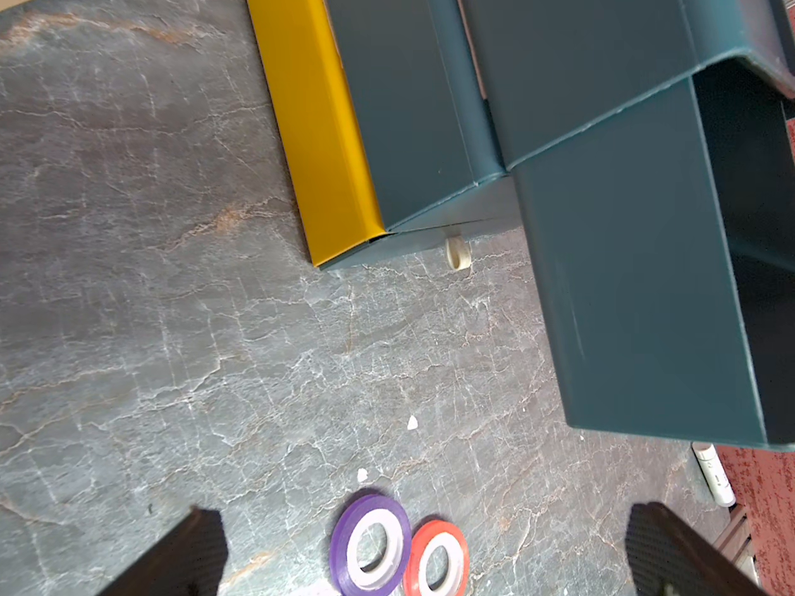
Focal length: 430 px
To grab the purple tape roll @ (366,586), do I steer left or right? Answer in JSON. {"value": "left"}
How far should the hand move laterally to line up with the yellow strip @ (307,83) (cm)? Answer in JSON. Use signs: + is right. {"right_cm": -6.3}
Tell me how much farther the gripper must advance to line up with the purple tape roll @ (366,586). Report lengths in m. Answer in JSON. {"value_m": 0.084}
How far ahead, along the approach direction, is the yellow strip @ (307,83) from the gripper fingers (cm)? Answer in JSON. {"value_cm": 18.4}
